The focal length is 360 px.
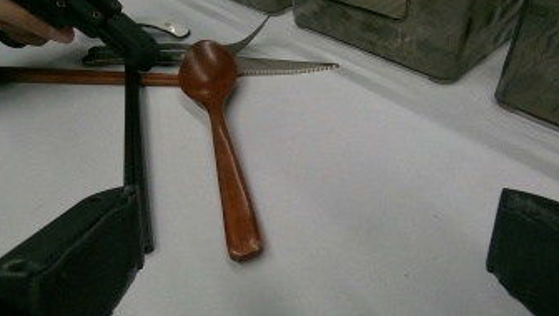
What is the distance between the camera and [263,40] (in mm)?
298

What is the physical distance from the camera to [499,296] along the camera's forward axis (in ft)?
0.428

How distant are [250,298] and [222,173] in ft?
0.226

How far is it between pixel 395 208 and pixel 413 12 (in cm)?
11.6

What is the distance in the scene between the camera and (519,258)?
76 mm

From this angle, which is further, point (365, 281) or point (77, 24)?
point (77, 24)

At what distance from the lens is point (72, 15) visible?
25.5cm

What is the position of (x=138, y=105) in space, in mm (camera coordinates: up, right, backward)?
(37, -100, -258)

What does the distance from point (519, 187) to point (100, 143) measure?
24.2 cm

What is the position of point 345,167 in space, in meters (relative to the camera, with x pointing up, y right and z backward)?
(-0.005, 0.034, -0.188)

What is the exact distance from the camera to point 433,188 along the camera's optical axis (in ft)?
0.554

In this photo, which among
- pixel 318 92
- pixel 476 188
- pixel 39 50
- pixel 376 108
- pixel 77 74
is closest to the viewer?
pixel 476 188

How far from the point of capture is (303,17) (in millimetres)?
292

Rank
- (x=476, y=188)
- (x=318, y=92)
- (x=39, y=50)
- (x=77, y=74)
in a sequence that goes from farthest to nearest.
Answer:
(x=39, y=50) > (x=77, y=74) > (x=318, y=92) > (x=476, y=188)

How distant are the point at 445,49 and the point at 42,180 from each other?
256 millimetres

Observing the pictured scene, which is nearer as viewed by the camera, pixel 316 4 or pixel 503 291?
pixel 503 291

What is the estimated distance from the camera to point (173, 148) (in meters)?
0.223

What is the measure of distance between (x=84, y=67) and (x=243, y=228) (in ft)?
0.828

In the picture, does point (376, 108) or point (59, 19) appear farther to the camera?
point (59, 19)

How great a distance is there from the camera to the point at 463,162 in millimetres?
176

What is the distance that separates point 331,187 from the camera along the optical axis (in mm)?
181

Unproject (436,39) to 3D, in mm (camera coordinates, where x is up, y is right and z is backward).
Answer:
(67, 89, -207)

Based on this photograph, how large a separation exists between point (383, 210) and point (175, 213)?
0.104m
